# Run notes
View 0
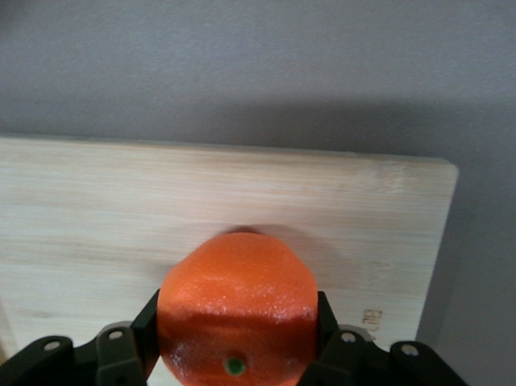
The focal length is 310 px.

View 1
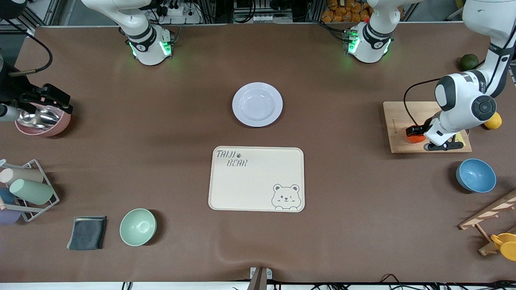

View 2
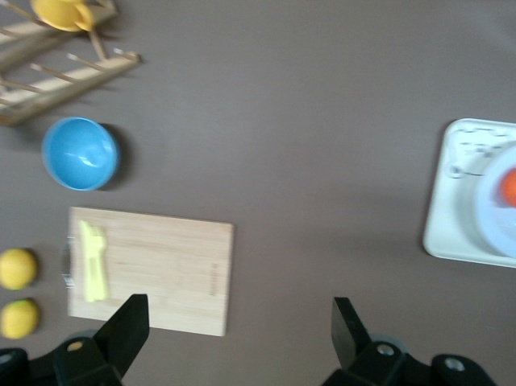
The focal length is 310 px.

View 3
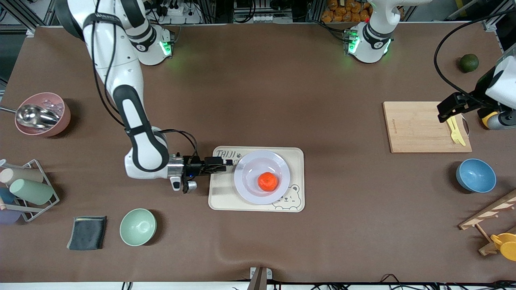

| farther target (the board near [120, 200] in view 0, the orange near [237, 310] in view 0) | The board. |
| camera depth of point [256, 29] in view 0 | 145 millimeters. |
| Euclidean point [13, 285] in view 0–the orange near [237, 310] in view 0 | 151 millimeters. |
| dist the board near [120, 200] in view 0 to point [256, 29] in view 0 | 108 millimeters. |
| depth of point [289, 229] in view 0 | 162 millimeters. |
